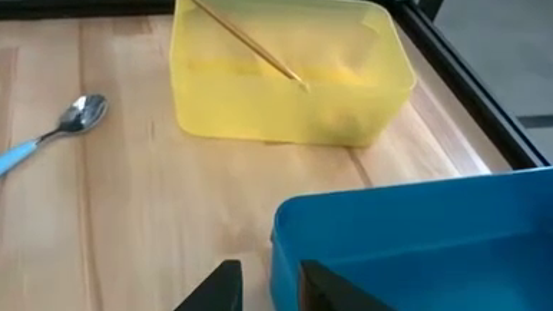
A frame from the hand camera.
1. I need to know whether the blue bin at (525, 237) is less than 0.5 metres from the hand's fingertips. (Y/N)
Y
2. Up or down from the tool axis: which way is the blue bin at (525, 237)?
down
